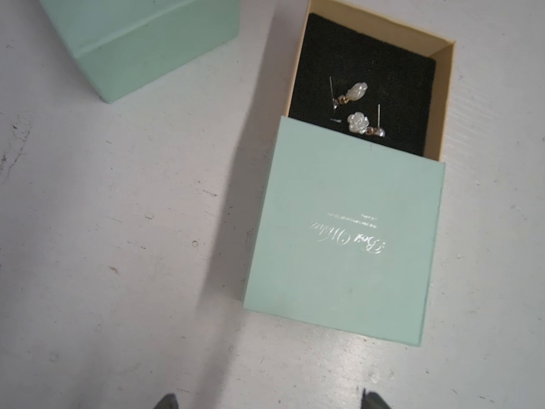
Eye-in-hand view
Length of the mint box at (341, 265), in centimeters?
16.9 centimeters
